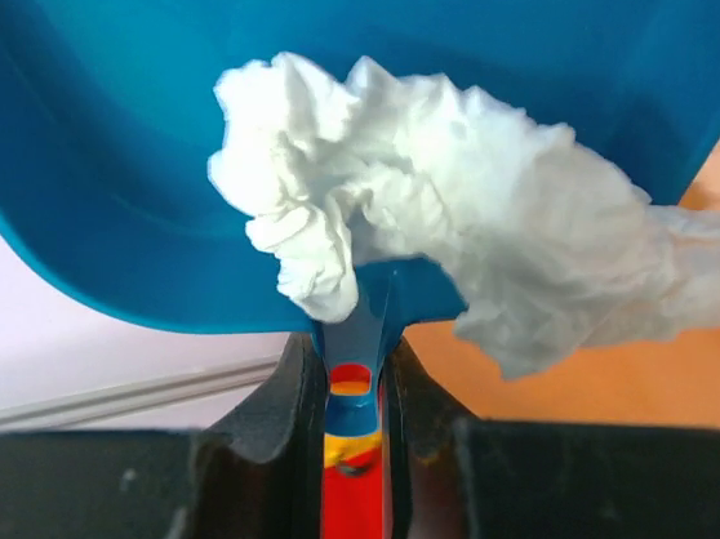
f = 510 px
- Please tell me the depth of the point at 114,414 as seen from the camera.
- Its depth is about 63.2cm.
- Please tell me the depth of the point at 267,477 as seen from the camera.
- Its depth is about 4.6cm.
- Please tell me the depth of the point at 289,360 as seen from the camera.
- Its depth is about 11.3cm.
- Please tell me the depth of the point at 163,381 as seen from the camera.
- Its depth is about 67.1cm.
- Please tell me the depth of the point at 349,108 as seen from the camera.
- Its depth is about 7.1cm.
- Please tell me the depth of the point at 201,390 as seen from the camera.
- Its depth is about 69.5cm.
